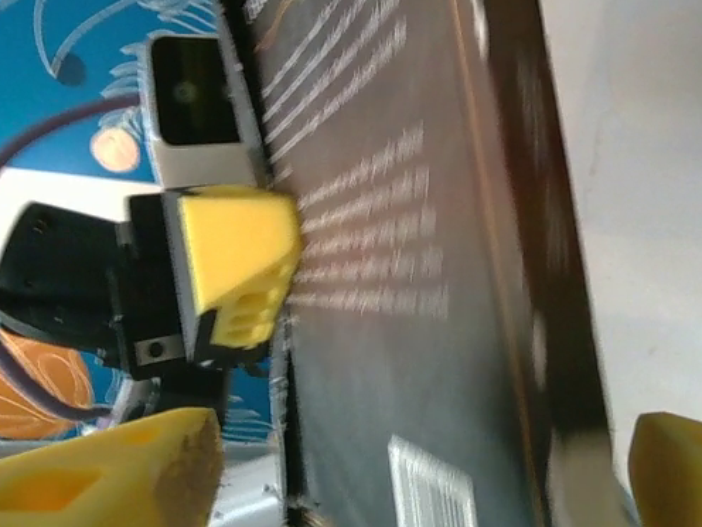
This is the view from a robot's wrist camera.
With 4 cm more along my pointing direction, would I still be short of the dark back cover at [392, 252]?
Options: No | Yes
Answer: No
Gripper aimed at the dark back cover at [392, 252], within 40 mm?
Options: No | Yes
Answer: Yes
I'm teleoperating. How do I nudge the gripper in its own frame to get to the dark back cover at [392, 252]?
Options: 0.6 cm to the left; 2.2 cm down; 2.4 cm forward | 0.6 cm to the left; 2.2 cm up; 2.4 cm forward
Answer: 0.6 cm to the left; 2.2 cm up; 2.4 cm forward
